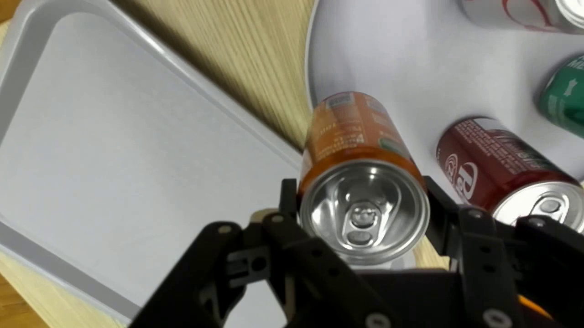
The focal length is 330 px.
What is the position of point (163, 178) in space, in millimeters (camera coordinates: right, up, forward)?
(-127, -14, 323)

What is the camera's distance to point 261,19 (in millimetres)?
256

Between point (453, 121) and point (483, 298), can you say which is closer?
point (483, 298)

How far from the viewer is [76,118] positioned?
1.002ft

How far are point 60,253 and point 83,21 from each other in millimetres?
253

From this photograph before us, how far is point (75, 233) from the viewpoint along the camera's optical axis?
0.360 metres

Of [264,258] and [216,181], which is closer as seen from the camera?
[264,258]

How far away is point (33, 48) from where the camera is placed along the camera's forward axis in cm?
27.5

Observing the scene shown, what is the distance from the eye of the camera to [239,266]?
0.115 meters

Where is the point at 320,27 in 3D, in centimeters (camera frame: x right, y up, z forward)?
(2.0, 10.3, 25.1)

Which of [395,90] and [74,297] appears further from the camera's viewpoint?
[74,297]

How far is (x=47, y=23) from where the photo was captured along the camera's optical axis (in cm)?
26.6

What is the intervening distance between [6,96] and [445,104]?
37.5 centimetres

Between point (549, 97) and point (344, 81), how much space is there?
153mm

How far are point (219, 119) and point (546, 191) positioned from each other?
23.6 centimetres

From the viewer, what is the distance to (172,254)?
0.361 m

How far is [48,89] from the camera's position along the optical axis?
29.7cm
